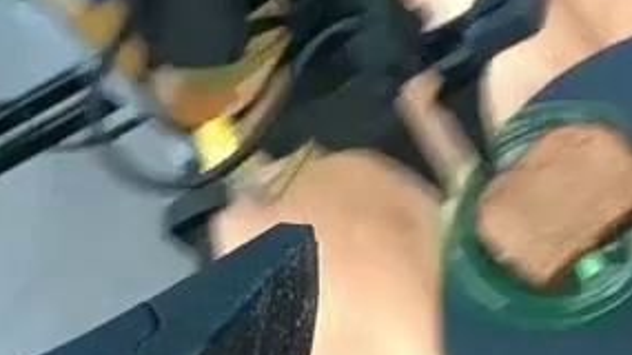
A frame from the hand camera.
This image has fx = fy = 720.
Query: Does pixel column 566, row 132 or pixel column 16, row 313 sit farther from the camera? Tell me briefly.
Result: Pixel column 16, row 313 lies farther out.
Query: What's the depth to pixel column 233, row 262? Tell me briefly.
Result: 0.092 m.
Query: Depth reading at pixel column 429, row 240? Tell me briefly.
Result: I'd say 0.495 m.
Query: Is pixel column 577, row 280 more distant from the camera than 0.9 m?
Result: no
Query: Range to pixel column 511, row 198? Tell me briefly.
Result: It's roughly 0.467 m from the lens.
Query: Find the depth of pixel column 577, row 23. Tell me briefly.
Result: Close to 0.527 m.
